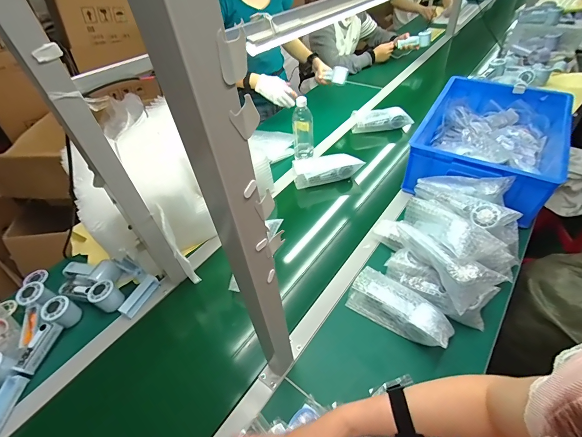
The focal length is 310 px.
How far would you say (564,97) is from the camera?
89.0 cm

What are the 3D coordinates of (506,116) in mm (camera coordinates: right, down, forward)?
(704, -334, 1007)

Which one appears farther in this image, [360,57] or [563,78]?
[360,57]

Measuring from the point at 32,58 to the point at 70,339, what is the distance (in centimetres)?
59.7

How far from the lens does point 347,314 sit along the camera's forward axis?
0.685 m

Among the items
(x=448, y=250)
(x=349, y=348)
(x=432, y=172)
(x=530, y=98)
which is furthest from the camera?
(x=530, y=98)

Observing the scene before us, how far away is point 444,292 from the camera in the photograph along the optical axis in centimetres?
63.4

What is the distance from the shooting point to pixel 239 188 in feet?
0.899

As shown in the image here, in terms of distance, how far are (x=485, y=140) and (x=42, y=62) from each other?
937 millimetres

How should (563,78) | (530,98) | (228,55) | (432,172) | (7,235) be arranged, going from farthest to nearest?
(7,235), (563,78), (530,98), (432,172), (228,55)

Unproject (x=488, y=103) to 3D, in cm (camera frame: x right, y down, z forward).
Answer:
(65.5, -38.0, 102.1)

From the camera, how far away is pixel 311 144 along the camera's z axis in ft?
3.427

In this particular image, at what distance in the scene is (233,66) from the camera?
21.5 centimetres

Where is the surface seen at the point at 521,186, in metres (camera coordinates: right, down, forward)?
(0.534, -0.074, 0.713)

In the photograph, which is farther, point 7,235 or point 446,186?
point 7,235

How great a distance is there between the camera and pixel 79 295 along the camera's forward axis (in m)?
0.728

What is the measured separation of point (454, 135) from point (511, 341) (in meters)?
0.702

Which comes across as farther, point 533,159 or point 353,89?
point 353,89

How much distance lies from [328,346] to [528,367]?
0.789 metres

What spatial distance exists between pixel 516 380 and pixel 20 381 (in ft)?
2.787

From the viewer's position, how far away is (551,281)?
952 millimetres

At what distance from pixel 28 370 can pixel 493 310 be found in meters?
0.953

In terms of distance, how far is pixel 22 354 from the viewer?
2.116 ft
